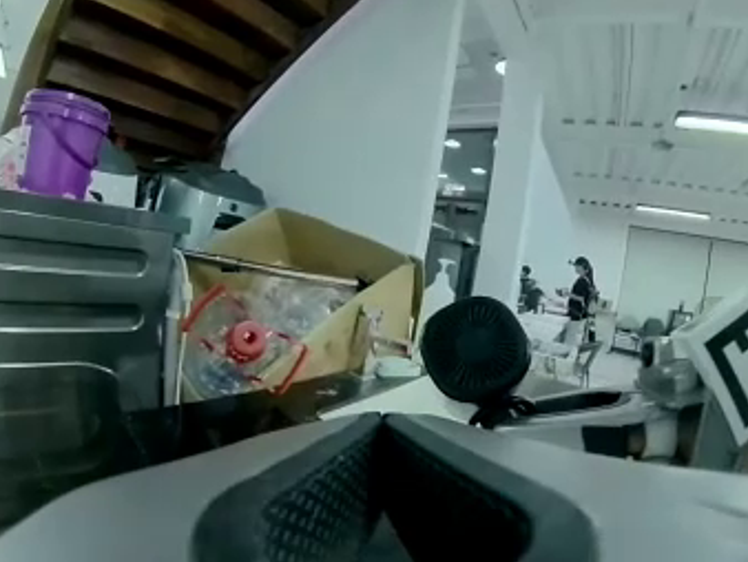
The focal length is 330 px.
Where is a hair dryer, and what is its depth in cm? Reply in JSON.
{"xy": [476, 352], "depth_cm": 20.7}
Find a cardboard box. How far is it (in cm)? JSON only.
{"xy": [277, 315], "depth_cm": 69.8}
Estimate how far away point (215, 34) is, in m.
1.58
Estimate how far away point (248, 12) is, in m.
1.48
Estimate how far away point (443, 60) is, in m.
1.42
